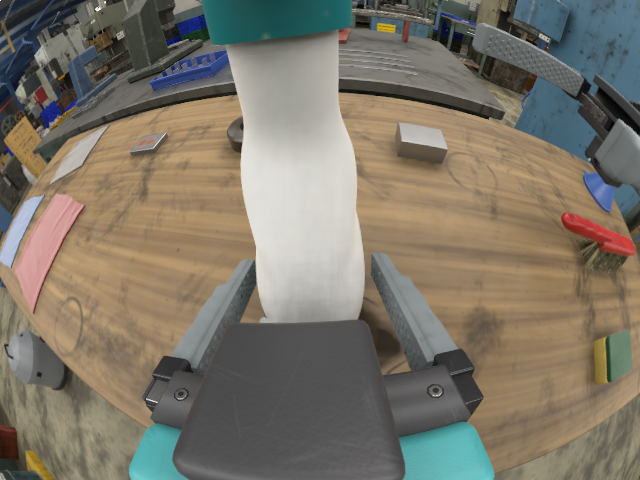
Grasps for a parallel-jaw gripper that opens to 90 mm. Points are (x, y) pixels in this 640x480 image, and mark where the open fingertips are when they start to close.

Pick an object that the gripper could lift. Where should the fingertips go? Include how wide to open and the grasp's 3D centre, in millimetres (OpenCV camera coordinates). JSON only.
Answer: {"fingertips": [[392, 132], [403, 158]], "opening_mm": 65, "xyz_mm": [114, -140, 321]}

